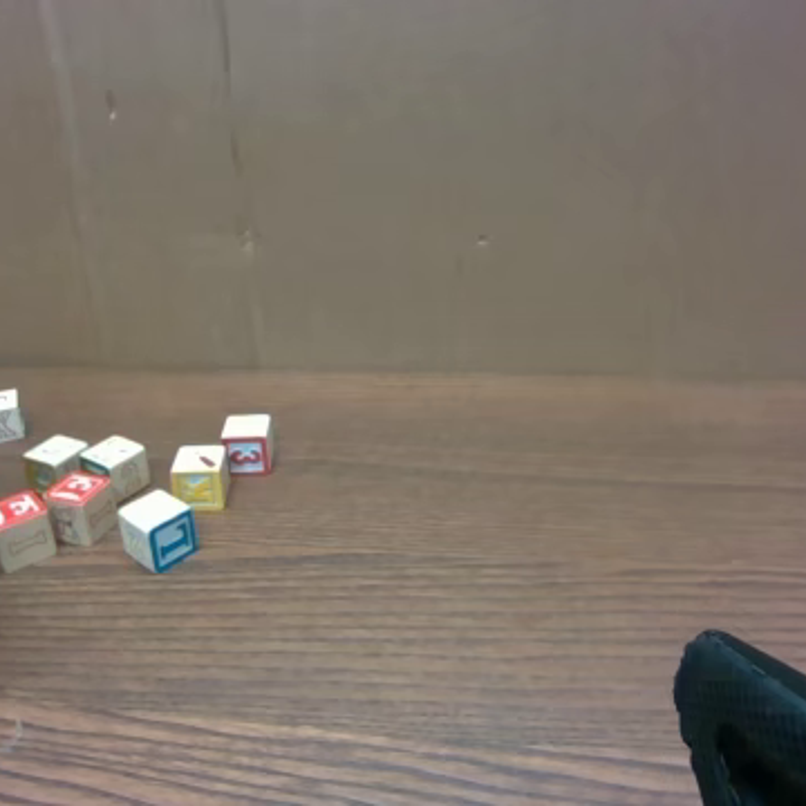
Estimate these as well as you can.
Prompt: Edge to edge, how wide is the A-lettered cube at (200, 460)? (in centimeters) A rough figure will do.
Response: 4

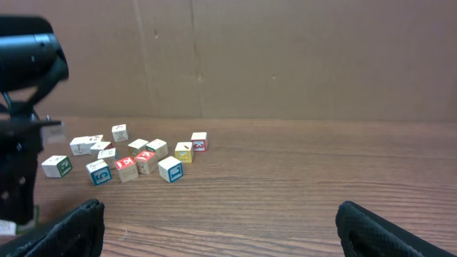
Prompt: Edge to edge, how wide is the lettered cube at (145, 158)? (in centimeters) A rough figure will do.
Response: 3

